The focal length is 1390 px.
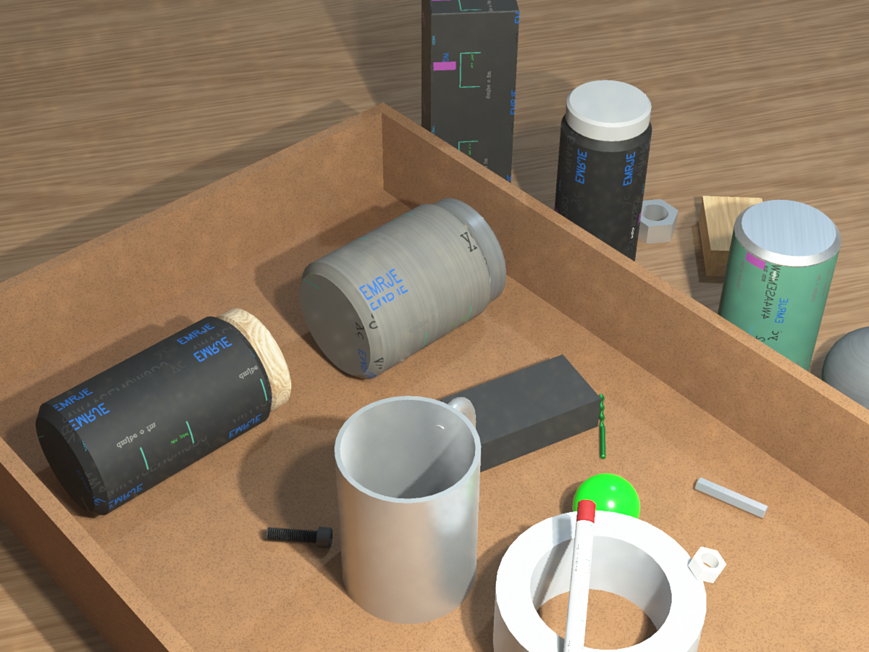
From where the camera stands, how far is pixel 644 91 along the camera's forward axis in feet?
3.96

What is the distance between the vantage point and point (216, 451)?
882mm

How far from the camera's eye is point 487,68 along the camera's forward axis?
1.00 meters

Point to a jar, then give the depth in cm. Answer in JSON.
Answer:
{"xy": [402, 286], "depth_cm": 88.8}

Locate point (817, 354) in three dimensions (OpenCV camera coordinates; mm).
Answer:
(265, 20, 957)

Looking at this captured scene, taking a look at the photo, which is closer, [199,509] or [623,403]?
[199,509]

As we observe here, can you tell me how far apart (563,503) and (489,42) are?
34.0 cm

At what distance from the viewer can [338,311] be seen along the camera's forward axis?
0.90 metres

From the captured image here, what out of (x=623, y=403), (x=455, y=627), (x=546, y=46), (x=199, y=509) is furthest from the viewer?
(x=546, y=46)

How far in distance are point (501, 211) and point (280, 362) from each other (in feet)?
0.71

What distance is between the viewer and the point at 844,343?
0.88 meters

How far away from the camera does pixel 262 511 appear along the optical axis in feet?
2.77

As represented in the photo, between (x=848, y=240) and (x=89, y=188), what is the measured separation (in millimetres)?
591

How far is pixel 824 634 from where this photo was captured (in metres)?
0.78

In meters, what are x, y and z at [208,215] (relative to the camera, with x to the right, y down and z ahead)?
(-0.159, -0.078, 0.976)

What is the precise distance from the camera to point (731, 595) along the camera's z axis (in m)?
0.80

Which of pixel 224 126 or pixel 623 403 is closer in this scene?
pixel 623 403

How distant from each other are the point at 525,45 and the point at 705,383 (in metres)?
0.48
